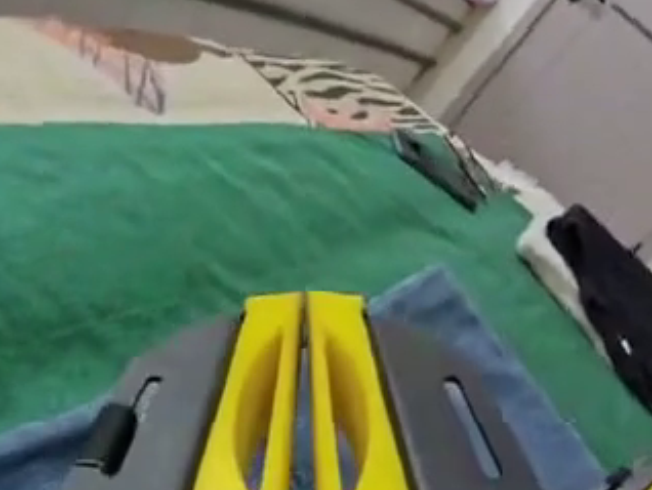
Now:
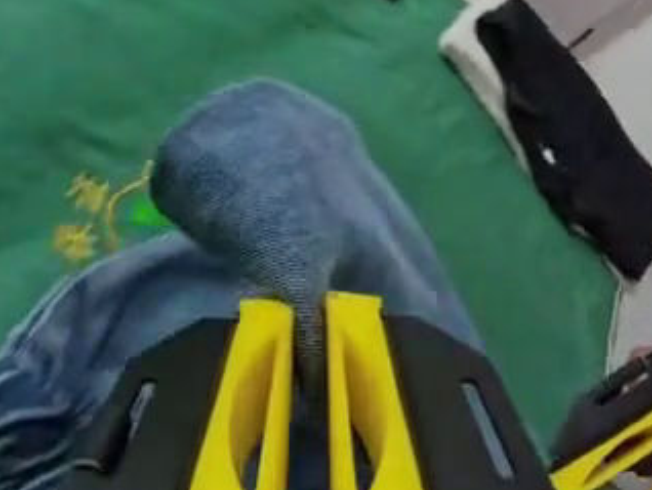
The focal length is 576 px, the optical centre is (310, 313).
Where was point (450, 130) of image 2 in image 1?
[535, 321]
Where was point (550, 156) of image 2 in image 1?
[627, 346]
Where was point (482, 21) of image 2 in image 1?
[551, 224]
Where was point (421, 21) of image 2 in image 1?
[497, 229]
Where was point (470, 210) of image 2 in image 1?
[567, 393]
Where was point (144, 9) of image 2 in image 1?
[271, 191]
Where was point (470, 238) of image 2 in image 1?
[572, 418]
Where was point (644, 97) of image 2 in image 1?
out of view
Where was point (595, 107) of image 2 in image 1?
out of view
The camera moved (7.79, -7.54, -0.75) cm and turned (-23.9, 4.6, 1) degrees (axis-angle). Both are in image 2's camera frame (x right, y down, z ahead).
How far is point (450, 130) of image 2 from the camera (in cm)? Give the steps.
Match in image 1: (535, 321)
Lens distortion: too large to triangulate
Estimated depth ≈ 85.1 cm
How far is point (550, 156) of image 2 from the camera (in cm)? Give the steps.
Match in image 1: (627, 346)
Lens distortion: too large to triangulate
Estimated depth ≈ 97.9 cm
